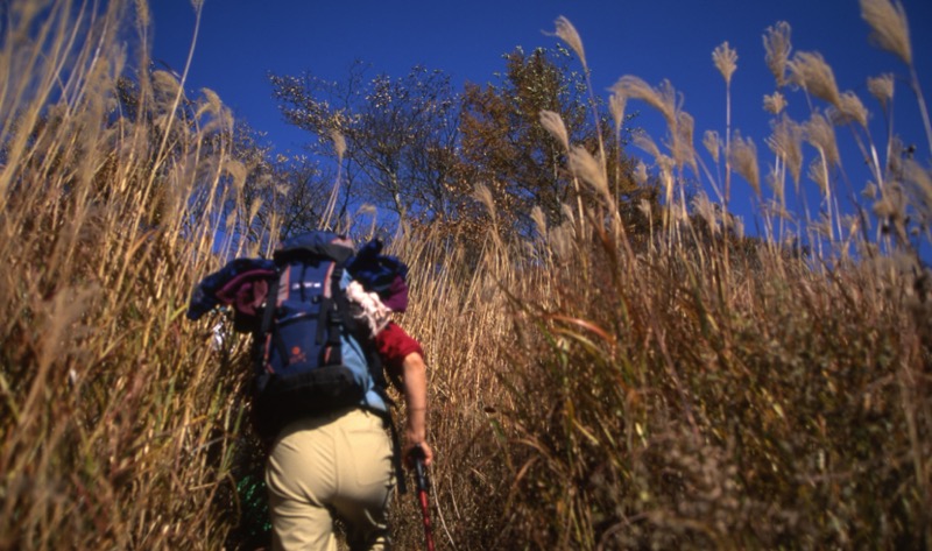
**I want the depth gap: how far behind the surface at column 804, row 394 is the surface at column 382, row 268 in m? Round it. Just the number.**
0.6

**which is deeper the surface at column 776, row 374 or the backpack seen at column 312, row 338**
backpack seen at column 312, row 338

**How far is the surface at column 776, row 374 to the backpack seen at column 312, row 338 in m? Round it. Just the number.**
1.3

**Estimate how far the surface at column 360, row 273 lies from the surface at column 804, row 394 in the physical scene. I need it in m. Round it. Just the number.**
1.4

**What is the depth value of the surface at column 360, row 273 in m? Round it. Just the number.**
2.2

